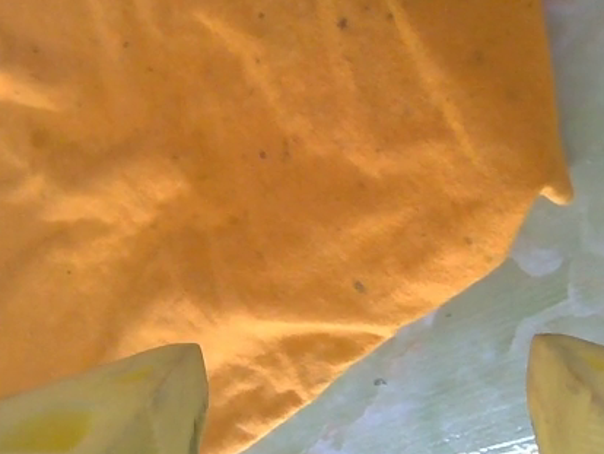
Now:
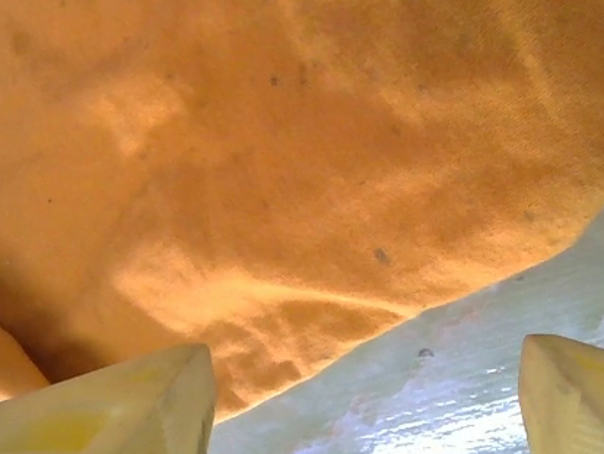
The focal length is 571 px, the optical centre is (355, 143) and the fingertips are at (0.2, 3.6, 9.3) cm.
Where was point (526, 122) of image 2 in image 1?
[458, 170]
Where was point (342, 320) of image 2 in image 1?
[332, 346]
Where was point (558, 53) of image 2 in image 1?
[473, 118]
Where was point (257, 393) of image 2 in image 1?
[265, 423]
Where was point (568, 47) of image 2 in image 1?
[479, 113]
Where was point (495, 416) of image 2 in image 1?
[438, 431]
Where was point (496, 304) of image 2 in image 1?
[431, 337]
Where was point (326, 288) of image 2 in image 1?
[317, 319]
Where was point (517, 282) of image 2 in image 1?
[446, 318]
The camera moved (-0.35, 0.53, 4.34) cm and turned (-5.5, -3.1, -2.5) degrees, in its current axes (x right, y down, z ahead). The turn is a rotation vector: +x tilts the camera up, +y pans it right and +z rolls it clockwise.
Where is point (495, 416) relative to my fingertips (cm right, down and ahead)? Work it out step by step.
In image 1: (438, 431)
Lens distortion: small
With the camera's turn undone = (438, 431) rotated by (5.5, 3.1, 2.5) degrees = (455, 371)
Shift in y = 371 − 416 = -45 px
Pixels from centre = 371 − 143 = 228 px
Depth = (focal length × move down − pixels from centre × move ahead) ÷ shift = (571 × 0.53 − 228 × 4.34) ÷ (-45) = (302.63 − 989.52) ÷ (-45) = -686.89 ÷ (-45) = 15.3 cm
Right of the camera = (x − centre x) × depth ÷ focal length = (495 − 355) × 15.3 ÷ 571 = 3.8 cm
Down from the camera = (y − centre y) × depth ÷ focal length = (416 − 143) × 15.3 ÷ 571 = 7.3 cm
From the fingertips = (right, down, depth) − fingertips = (3.8, 7.3, 15.3) − (0.2, 3.6, 9.3) = (3.6, 3.7, 6.0) cm
Would closing now pinch that exact spot? no
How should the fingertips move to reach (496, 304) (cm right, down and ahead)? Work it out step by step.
In image 1: (431, 337)
Lens distortion: small
With the camera's turn undone = (431, 337) rotated by (5.5, 3.1, 2.5) degrees = (453, 283)
Shift in x = 453 − 496 = -43 px
Pixels from centre = 453 − 355 = 98 px
Depth = (focal length × move right − pixels from centre × move ahead) ÷ shift = (571 × (-0.35) − 98 × 4.34) ÷ (-43) = (-199.85 − 425.32) ÷ (-43) = -625.17 ÷ (-43) = 14.5 cm
Right of the camera = (x − centre x) × depth ÷ focal length = (496 − 355) × 14.5 ÷ 571 = 3.6 cm
Down from the camera = (y − centre y) × depth ÷ focal length = (304 − 143) × 14.5 ÷ 571 = 4.1 cm
From the fingertips = (right, down, depth) − fingertips = (3.6, 4.1, 14.5) − (0.2, 3.6, 9.3) = (3.4, 0.5, 5.2) cm
Would closing now pinch that exact spot? no
